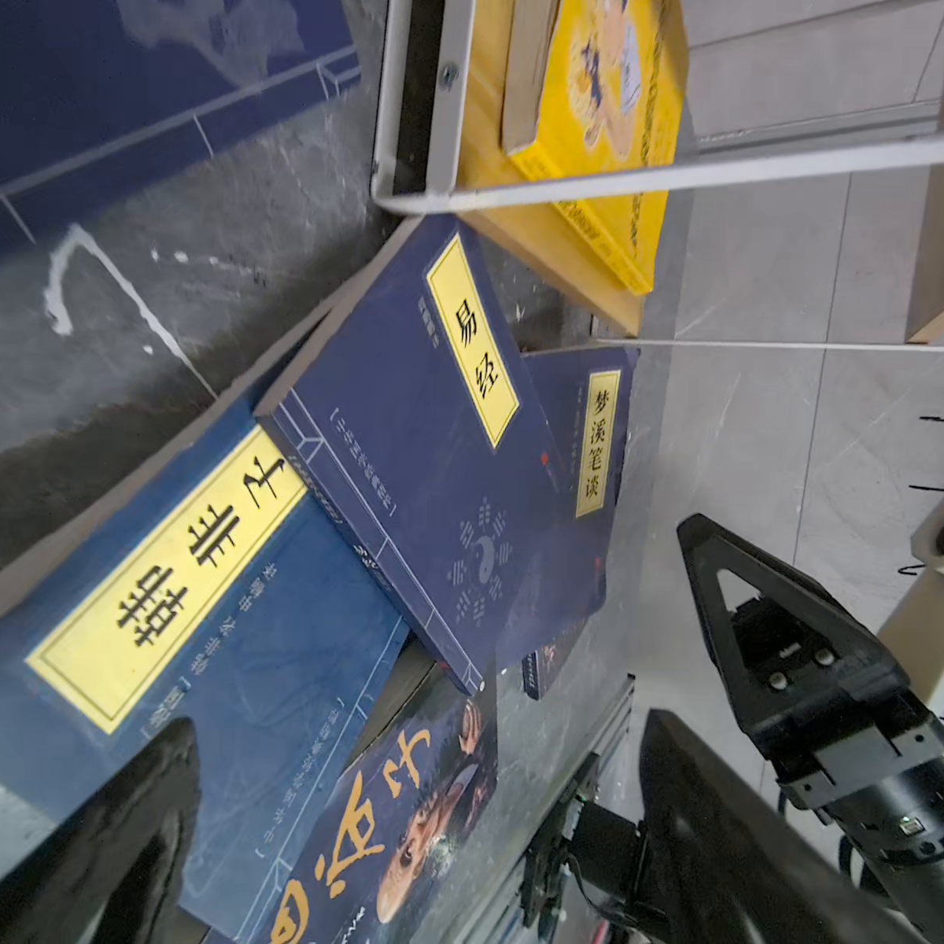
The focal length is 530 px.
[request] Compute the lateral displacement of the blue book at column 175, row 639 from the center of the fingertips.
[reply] Roughly 62 mm to the left for the blue book at column 175, row 639.
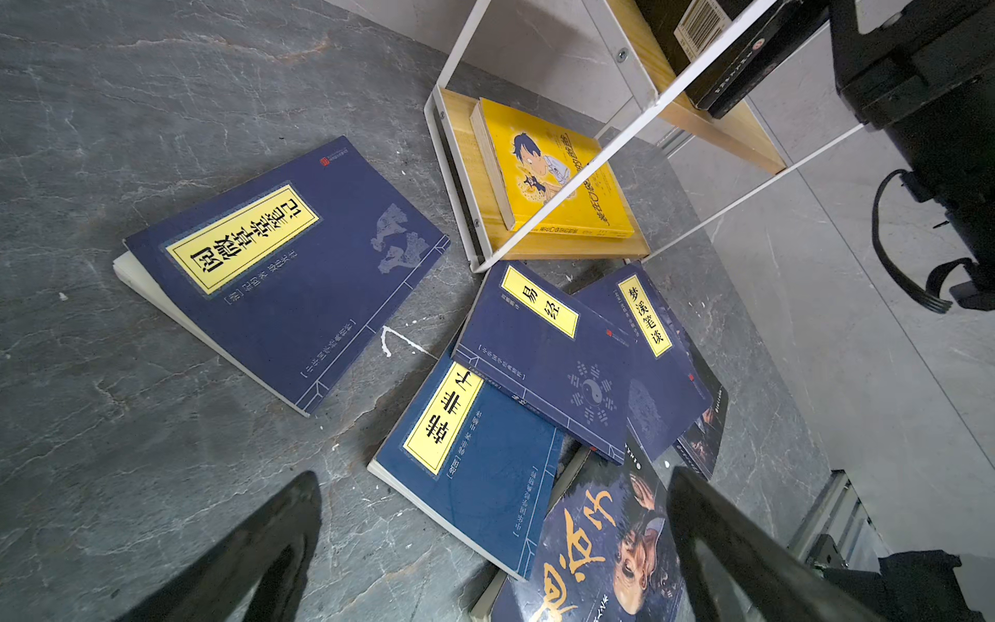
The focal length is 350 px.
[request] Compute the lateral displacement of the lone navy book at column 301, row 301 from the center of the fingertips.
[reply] Roughly 131 mm to the left for the lone navy book at column 301, row 301.
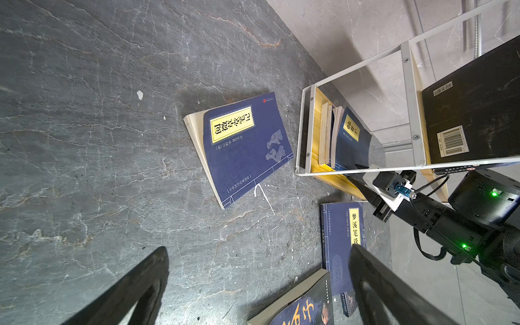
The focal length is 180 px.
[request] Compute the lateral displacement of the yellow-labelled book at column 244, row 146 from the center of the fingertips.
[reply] Roughly 21 mm to the left for the yellow-labelled book at column 244, row 146.
